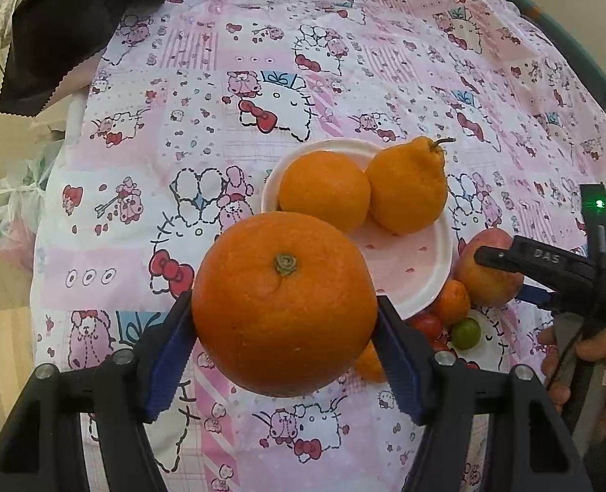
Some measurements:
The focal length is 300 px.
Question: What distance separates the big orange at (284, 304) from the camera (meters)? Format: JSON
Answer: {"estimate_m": 0.085}

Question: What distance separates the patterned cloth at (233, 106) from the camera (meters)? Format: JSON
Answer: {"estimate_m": 0.319}

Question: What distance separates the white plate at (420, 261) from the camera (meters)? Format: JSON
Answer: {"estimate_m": 0.292}

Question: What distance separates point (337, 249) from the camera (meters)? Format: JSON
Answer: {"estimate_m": 0.099}

